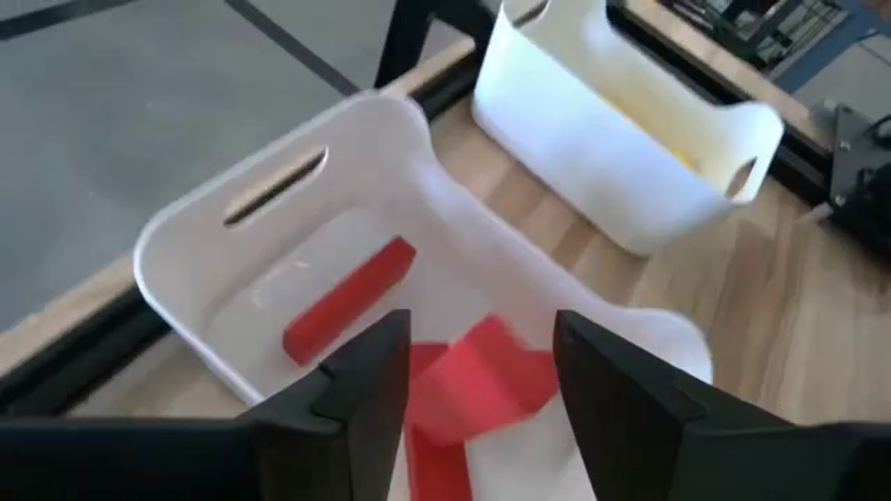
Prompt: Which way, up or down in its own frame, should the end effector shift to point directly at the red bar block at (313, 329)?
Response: Go down.

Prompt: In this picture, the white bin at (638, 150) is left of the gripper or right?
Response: Easy: right.

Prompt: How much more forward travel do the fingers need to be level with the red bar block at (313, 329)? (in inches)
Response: Approx. 3.3 inches.

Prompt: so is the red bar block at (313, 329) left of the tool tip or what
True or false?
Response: true

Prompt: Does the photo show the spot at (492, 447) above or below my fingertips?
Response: In the photo, the spot at (492, 447) is below the fingertips.

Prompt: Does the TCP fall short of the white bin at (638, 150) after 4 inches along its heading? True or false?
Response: true

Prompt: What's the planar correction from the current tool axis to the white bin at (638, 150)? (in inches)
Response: Shift 4.0 inches to the right and 0.9 inches up.

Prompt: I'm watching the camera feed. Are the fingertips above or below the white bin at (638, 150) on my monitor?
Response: The fingertips appear below the white bin at (638, 150) in the photo.

